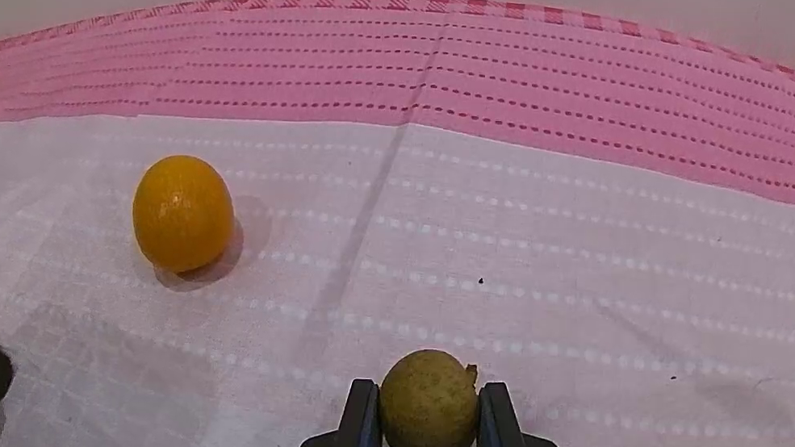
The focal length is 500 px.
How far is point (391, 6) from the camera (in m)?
0.291
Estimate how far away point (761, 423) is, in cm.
12.2
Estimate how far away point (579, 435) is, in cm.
12.3
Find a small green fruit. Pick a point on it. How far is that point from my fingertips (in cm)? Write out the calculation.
Where the fingertips would meet: pixel (431, 409), depth ≈ 12.9 cm
Small green fruit: pixel (428, 392), depth ≈ 10.8 cm
Forward = object depth - fingertip depth = 10.8 - 12.9 = -2.1 cm
Right of the fingertips ≈ -0.1 cm
Down from the fingertips ≈ -1.0 cm
Straight-line distance = sqrt(forward^2 + right^2 + down^2) = sqrt((-2.1)^2 + (-0.1)^2 + (-1.0)^2) = 2.3 cm
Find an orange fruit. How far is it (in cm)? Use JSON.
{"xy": [181, 199], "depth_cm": 13.9}
